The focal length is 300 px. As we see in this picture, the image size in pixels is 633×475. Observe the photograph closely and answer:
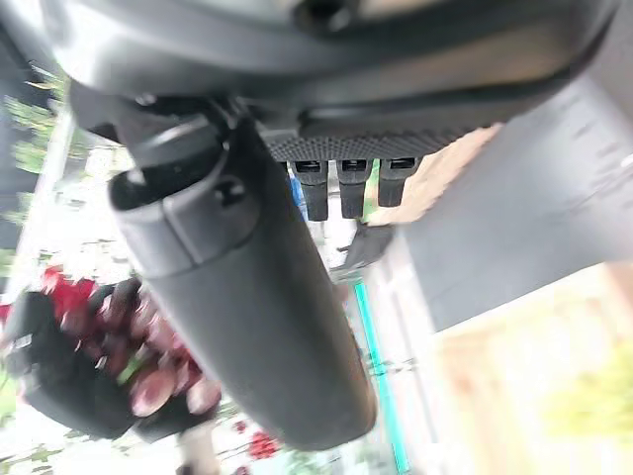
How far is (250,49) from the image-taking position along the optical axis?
4.2 cm

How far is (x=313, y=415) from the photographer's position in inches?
2.83

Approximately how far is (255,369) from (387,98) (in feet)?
0.191

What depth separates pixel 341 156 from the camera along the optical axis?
0.294ft

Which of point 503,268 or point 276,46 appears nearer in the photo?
point 276,46

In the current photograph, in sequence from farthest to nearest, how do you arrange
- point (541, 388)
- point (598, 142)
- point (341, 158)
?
point (541, 388) > point (598, 142) > point (341, 158)

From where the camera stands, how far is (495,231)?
0.583 metres

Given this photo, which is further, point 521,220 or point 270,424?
point 521,220

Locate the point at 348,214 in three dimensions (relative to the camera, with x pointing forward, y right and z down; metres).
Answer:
(0.170, 0.020, -0.019)

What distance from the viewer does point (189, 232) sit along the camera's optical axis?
0.163 feet

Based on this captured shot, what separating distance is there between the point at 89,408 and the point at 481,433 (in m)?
0.647

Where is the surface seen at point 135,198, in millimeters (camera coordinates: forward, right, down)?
(51, -31, -8)

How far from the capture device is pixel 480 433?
1.834 ft

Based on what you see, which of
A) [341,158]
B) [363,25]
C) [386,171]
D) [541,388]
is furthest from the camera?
[541,388]

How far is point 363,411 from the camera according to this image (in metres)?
0.081

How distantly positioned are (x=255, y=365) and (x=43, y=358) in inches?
6.74

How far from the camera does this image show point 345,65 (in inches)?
1.80

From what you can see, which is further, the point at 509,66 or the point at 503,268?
the point at 503,268

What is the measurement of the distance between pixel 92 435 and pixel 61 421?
20mm

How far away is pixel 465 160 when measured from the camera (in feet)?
1.957

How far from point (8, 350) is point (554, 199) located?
624 millimetres

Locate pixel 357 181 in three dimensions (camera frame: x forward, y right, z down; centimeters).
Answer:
(14.1, 2.1, -3.1)

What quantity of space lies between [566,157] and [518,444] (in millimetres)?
515
